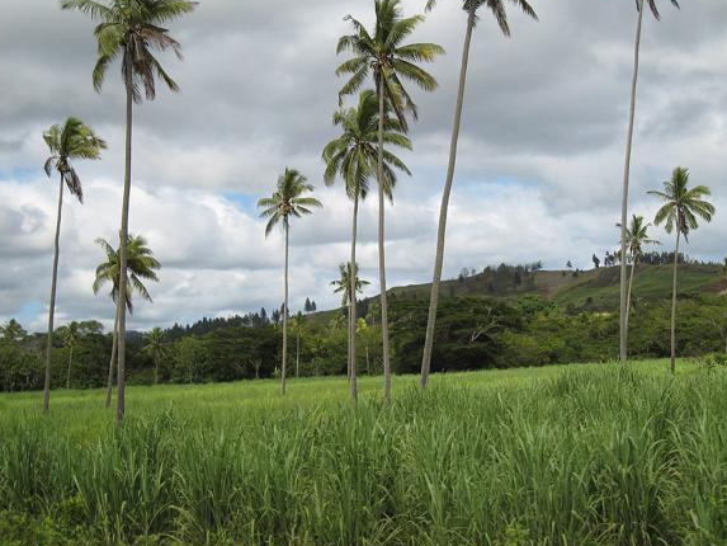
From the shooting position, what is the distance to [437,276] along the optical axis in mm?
23397

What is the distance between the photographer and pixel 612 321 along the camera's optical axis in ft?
238

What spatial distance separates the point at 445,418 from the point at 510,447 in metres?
1.97

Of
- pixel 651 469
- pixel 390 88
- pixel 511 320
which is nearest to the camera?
pixel 651 469

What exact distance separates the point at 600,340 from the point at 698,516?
68156 millimetres

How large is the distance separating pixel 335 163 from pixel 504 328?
134 ft

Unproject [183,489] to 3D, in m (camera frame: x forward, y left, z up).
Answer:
(8.21, 2.17, -2.61)

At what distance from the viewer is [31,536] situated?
28.0 feet

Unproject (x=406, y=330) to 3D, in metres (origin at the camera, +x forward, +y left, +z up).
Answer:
(68.49, -4.39, -5.86)

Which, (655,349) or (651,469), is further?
(655,349)

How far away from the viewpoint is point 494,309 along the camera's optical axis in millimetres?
69120

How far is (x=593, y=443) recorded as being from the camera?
25.3 feet

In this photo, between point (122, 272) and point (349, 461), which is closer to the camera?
point (349, 461)

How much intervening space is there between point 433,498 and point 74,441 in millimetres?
7297

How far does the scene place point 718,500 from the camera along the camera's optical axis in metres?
6.00

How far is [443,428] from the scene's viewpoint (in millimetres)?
8494

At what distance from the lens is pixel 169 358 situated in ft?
253

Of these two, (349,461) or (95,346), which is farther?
(95,346)

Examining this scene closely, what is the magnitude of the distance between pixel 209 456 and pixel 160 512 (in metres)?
1.09

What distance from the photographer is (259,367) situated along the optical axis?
79528mm

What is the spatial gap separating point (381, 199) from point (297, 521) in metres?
21.5

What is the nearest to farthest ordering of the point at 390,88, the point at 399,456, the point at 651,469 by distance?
the point at 651,469, the point at 399,456, the point at 390,88

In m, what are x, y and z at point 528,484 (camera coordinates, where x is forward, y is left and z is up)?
(6.94, -1.70, -2.18)
